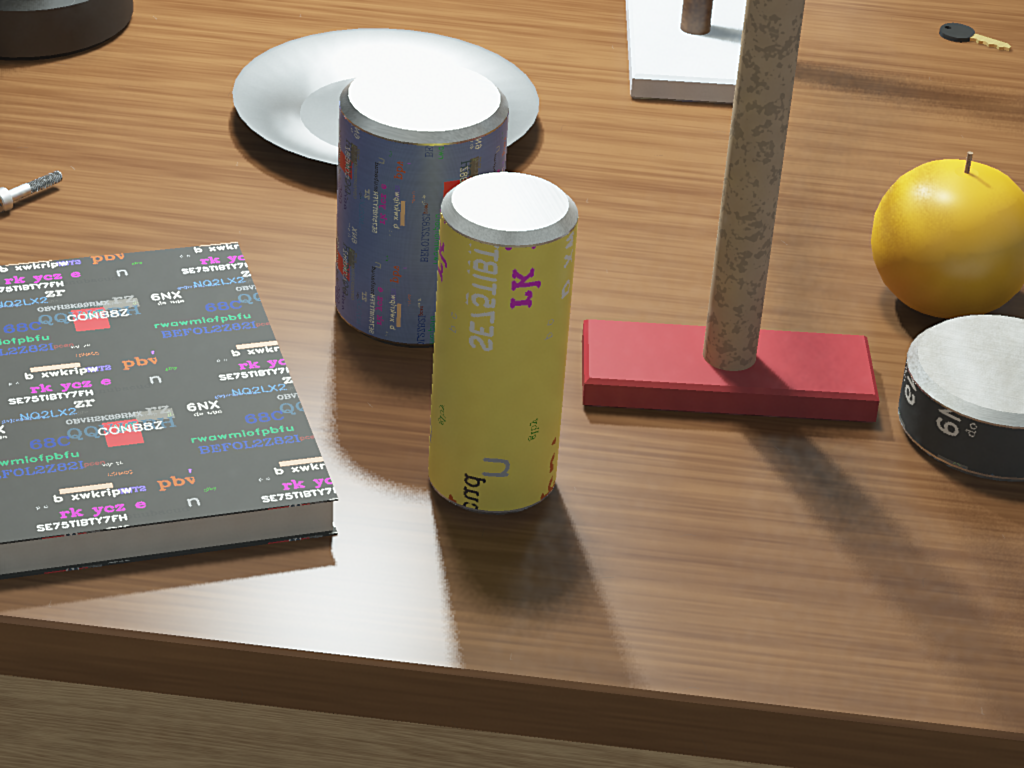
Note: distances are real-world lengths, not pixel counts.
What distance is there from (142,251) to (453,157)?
167 mm

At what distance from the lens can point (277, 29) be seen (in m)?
1.344

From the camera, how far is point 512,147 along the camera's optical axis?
1245 mm

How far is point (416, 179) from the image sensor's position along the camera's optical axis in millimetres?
1030

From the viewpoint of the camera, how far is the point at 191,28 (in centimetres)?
133.9

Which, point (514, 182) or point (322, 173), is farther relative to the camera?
point (322, 173)

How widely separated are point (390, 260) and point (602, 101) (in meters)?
0.278

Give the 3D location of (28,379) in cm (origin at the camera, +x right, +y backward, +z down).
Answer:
(-20.3, -101.3, -0.2)

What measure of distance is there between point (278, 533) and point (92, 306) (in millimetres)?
167

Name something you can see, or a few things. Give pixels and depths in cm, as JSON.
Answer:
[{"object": "bolt", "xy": [27, 189], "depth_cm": 116.6}]

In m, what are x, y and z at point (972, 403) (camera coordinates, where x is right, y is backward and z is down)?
(0.193, -1.009, 0.008)

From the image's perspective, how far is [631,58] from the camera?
4.298ft

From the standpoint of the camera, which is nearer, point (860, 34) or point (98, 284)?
point (98, 284)

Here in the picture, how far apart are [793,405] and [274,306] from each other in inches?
9.54

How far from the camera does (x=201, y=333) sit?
105.0 centimetres

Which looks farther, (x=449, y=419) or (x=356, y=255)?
(x=356, y=255)

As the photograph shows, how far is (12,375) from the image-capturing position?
101.4cm

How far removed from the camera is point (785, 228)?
119.2 cm
